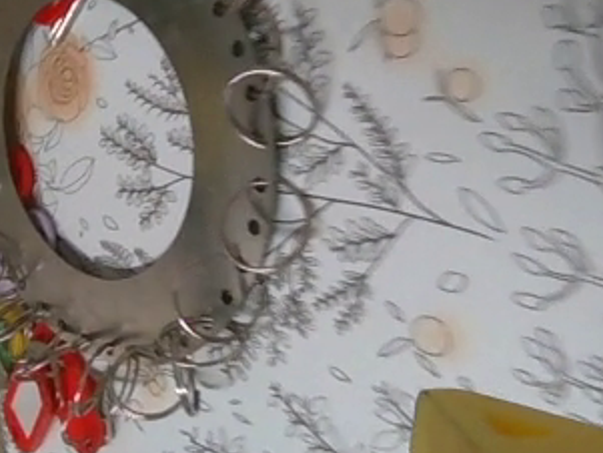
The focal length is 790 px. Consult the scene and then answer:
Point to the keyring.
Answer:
(233, 141)

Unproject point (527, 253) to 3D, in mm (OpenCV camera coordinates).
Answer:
(44, 5, 163)

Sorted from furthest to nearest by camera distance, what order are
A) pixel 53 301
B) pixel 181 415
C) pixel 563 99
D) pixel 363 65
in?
1. pixel 53 301
2. pixel 181 415
3. pixel 363 65
4. pixel 563 99

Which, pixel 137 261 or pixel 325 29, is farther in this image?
pixel 137 261

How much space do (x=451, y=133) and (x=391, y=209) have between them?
0.023 m

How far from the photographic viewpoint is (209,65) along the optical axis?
197 mm

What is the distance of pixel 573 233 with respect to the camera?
0.513ft

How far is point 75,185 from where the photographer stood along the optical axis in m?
0.245

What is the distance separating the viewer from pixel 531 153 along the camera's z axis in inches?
6.21

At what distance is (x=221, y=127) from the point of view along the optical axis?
20.0 centimetres

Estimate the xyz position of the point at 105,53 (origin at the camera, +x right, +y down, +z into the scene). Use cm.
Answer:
(-5.9, -5.2, 22.6)

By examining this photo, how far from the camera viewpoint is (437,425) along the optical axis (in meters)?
0.086

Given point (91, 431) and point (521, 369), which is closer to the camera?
point (521, 369)

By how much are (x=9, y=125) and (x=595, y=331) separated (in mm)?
192

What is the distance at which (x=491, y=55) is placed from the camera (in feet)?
0.519

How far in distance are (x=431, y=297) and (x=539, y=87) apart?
5.1 cm

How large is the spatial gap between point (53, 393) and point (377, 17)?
0.168 meters

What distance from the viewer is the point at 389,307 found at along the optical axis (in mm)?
184
